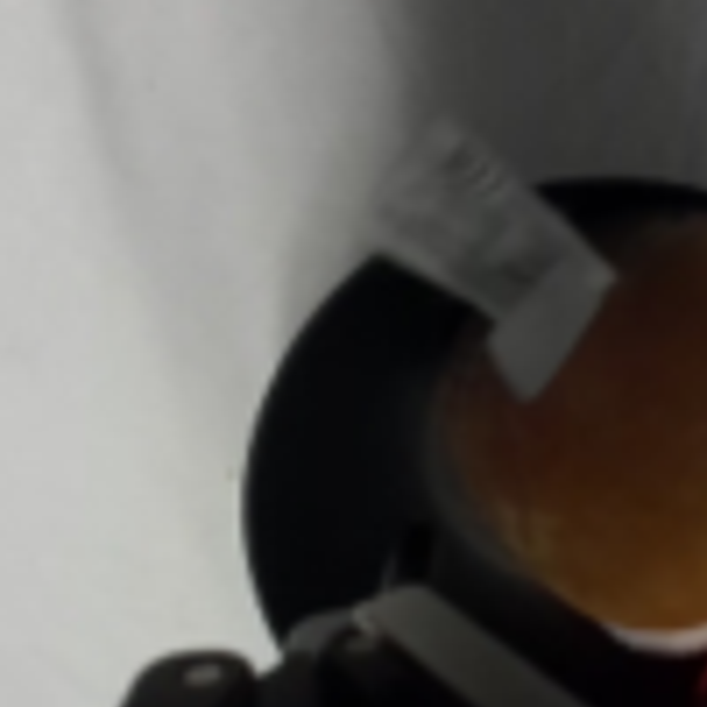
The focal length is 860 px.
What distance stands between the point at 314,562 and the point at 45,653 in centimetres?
13.0

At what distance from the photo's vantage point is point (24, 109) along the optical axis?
0.27 meters

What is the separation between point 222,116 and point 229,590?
15.2 centimetres

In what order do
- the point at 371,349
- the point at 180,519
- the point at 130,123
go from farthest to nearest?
1. the point at 180,519
2. the point at 130,123
3. the point at 371,349

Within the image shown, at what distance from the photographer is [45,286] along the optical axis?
0.917 feet

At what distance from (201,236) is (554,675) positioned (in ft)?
0.57

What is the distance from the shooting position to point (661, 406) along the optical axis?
0.572 feet

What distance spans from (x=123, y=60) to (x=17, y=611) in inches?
7.28

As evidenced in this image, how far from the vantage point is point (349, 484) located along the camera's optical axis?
25.1 centimetres

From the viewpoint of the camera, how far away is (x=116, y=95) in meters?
0.26

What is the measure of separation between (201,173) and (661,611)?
0.18 meters

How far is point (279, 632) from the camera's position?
0.728 ft

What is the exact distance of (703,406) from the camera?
0.565 feet

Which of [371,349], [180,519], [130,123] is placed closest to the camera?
[371,349]

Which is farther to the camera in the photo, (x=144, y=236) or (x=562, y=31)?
(x=144, y=236)

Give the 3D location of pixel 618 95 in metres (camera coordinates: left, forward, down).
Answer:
(-0.074, 0.237, -0.072)

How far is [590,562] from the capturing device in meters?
0.19

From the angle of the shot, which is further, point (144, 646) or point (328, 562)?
point (144, 646)

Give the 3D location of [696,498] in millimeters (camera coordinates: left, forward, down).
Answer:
(-75, 176, 32)

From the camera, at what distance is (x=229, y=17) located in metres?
0.25

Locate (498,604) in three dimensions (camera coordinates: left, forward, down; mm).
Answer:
(-47, 268, 82)

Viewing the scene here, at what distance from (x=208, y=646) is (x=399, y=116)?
18.7cm
